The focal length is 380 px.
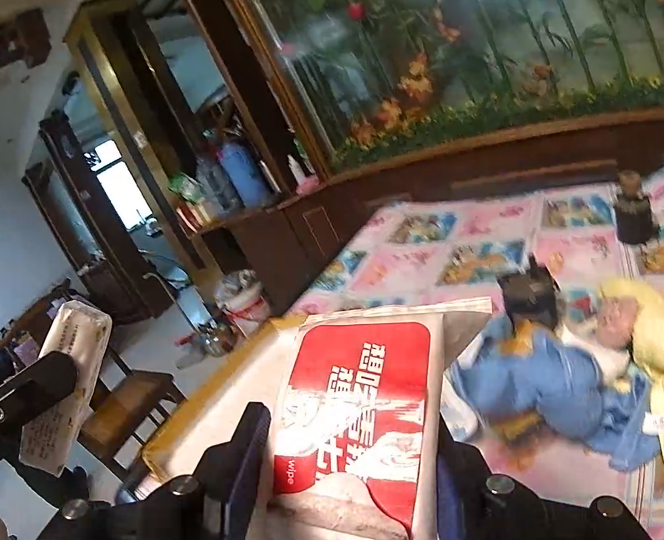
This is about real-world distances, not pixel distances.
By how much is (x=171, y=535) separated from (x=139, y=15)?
9.631ft

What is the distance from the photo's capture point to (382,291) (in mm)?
603

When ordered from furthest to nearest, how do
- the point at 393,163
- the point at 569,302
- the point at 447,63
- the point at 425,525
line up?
1. the point at 393,163
2. the point at 447,63
3. the point at 569,302
4. the point at 425,525

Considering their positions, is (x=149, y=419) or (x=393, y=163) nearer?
(x=149, y=419)

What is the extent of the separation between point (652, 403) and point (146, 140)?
2466mm

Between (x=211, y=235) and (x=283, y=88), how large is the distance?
1.054 meters

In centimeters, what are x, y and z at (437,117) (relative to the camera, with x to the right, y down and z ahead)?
(40.9, -61.2, 140.2)

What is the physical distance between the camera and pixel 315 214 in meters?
1.780

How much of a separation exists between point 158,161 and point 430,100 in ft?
5.262

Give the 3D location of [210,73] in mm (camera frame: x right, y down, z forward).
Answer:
(-1383, -2275, 3851)

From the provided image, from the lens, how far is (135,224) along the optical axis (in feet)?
15.470

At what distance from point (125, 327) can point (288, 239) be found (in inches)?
120.45

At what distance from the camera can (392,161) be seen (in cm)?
151.8

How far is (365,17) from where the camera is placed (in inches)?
50.16

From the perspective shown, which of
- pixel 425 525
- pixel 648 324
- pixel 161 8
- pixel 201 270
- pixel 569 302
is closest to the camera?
pixel 425 525

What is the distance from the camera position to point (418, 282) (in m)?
0.581

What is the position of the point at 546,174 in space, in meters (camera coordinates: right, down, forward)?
(0.760, -0.360, 1.199)

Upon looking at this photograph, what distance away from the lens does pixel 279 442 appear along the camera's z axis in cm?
9.6

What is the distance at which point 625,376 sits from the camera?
258mm

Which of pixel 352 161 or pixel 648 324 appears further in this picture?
pixel 352 161

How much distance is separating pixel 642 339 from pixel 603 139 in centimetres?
114.6

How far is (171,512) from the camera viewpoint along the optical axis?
0.060m
